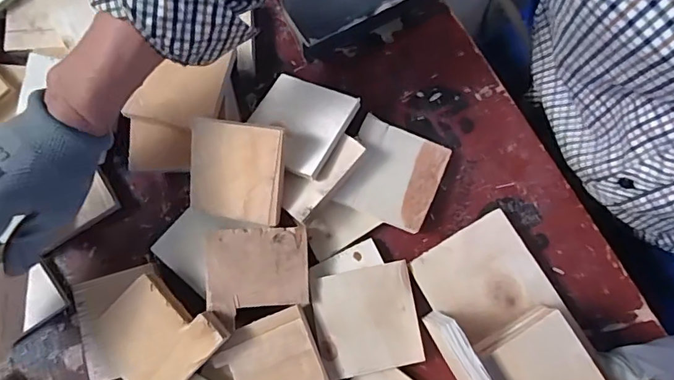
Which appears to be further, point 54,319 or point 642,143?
point 54,319

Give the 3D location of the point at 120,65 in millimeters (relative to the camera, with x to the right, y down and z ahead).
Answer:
(-157, -90, 353)

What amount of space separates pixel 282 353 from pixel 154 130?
234mm

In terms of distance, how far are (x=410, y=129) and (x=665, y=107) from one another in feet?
0.703

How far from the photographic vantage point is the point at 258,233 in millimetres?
440

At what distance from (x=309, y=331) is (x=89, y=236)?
0.237 m

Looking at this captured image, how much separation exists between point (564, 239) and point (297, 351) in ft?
0.889

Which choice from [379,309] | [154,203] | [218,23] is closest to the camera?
[218,23]

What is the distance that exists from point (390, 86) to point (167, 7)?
9.61 inches

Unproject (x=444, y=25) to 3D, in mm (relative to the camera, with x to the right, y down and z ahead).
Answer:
(112, -172, 510)

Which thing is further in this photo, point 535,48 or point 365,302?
point 535,48

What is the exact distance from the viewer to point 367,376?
43.6 centimetres

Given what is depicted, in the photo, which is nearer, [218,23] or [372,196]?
[218,23]

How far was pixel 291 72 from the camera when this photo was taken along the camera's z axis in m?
0.508

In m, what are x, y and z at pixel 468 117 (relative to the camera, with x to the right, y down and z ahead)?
(0.132, -0.073, 0.490)

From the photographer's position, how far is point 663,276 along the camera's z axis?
55.3 centimetres

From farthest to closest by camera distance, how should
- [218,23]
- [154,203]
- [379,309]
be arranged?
[154,203] → [379,309] → [218,23]

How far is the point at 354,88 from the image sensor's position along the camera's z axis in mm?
502

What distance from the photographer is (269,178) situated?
0.427 meters

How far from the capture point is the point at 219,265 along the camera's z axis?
43.6 centimetres

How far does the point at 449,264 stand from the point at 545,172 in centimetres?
13.3

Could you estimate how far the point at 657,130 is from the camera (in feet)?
1.177

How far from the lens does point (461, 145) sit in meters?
0.486
